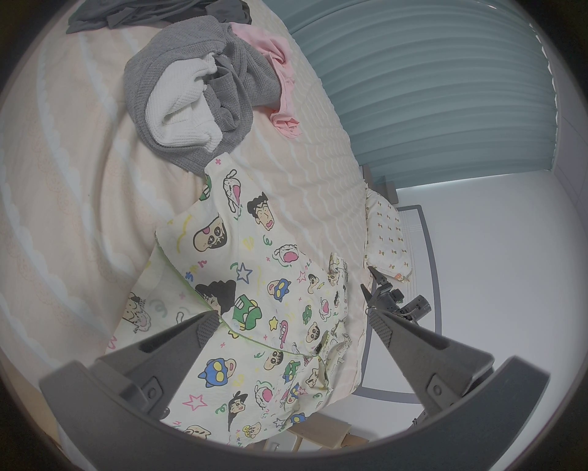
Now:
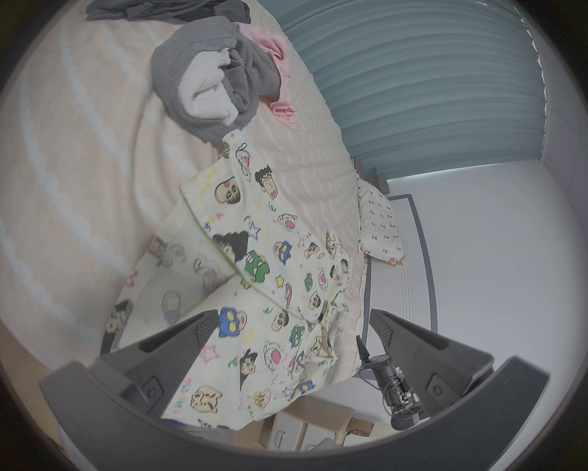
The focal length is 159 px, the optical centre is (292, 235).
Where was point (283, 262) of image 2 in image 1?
[279, 299]
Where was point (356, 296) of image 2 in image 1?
[360, 314]
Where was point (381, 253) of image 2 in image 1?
[387, 268]
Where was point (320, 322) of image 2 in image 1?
[317, 354]
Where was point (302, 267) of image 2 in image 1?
[301, 301]
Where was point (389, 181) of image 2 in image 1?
[398, 191]
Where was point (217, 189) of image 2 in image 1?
[195, 238]
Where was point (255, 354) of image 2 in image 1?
[245, 395]
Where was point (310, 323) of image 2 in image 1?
[306, 357]
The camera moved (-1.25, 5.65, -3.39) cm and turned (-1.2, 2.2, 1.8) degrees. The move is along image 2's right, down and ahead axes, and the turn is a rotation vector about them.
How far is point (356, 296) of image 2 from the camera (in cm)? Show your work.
In image 1: (360, 314)
Lens distortion: too large to triangulate
Depth ~ 76.6 cm
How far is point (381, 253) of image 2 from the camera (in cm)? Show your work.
In image 1: (387, 268)
Lens distortion: too large to triangulate
Depth ~ 94.0 cm
